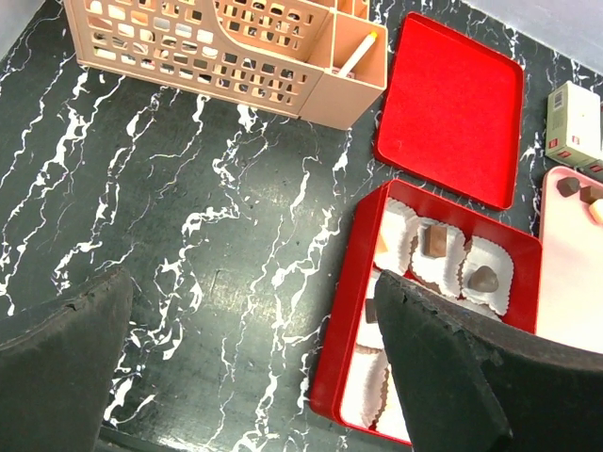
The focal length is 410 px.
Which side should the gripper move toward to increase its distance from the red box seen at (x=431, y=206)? left
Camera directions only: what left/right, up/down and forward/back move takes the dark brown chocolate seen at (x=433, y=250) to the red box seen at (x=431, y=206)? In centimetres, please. left by 0.8 cm, up by 4.9 cm, back by 1.0 cm
